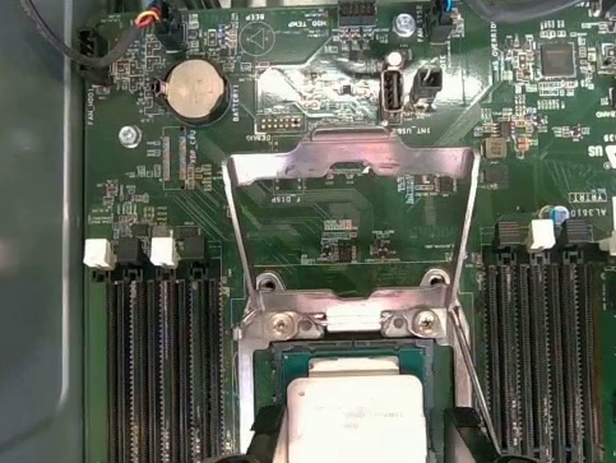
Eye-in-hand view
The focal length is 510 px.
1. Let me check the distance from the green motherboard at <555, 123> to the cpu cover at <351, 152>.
Approx. 0.069 m
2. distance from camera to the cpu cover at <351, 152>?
Approx. 0.169 m
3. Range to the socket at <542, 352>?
Approx. 0.159 m
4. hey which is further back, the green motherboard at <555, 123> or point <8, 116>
The green motherboard at <555, 123>
